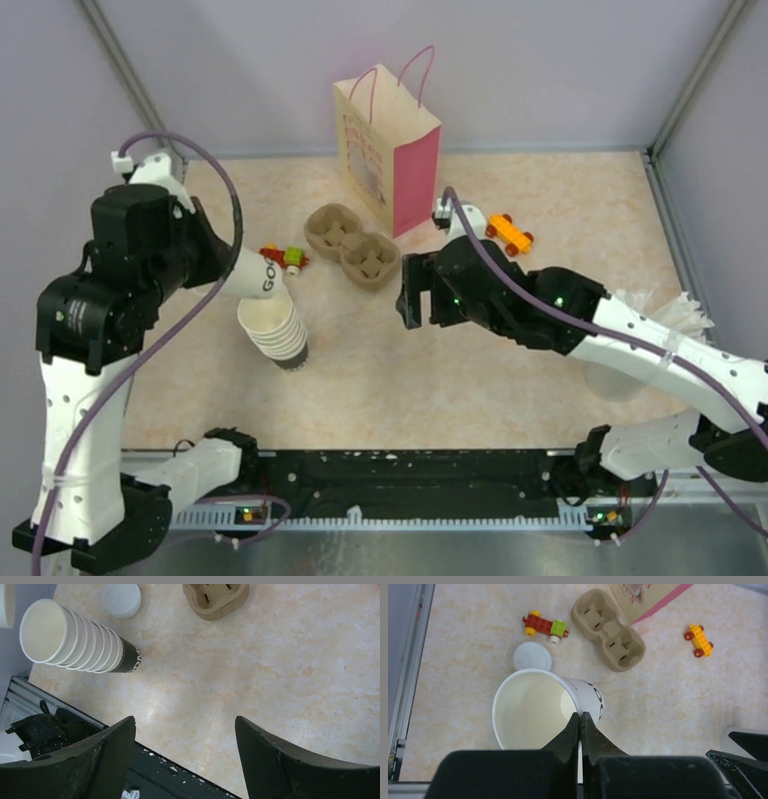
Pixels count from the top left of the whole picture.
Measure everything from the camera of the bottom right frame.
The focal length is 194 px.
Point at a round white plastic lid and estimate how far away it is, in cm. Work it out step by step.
Location: (532, 657)
Endpoints: (513, 655), (550, 655)
Size in pixels = 550 - 513 = 37 px
Actual size: about 9.1 cm
Depth = focal length * actual size / size in pixels = 194 * 9.1 / 37 = 47.7 cm
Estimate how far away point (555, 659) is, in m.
0.52
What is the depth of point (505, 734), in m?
0.17
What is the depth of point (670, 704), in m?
0.60
